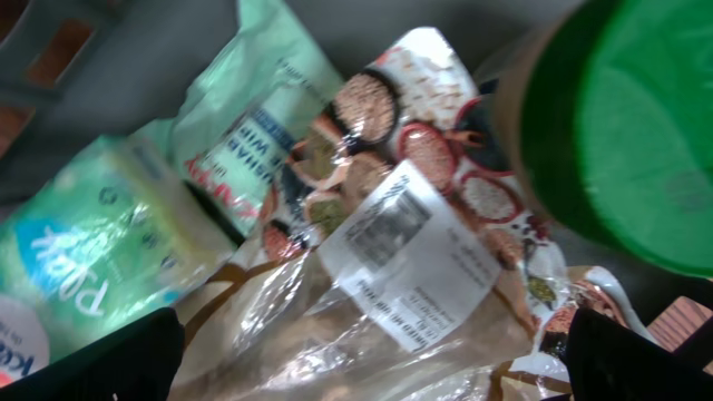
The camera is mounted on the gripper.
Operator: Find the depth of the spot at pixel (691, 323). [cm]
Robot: 13.7 cm
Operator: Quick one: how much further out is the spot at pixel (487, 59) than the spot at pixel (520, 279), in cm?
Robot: 3.0 cm
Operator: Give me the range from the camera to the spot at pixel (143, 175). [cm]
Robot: 10.8 cm
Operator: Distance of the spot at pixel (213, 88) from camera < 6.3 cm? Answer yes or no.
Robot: no
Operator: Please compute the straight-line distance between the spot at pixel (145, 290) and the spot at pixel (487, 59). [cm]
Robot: 14.9 cm
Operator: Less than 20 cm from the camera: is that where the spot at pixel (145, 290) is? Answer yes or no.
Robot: yes
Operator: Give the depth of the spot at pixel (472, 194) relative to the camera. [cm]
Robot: 10.5 cm
